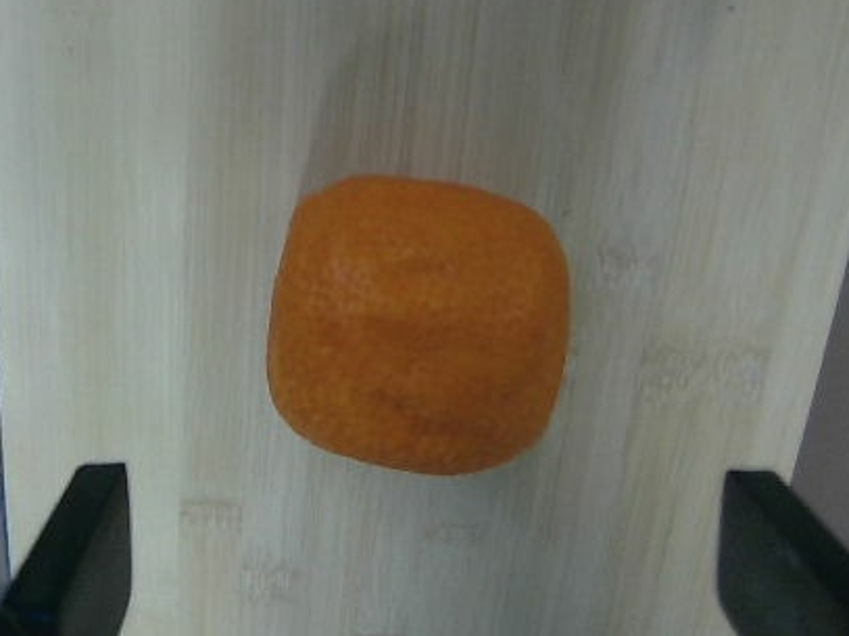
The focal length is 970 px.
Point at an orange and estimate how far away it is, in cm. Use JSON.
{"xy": [420, 309], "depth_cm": 20.0}
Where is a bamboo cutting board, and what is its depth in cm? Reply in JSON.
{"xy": [614, 5], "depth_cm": 24.1}
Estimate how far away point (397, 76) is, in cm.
24.5
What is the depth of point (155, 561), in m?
0.293
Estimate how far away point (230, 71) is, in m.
0.243
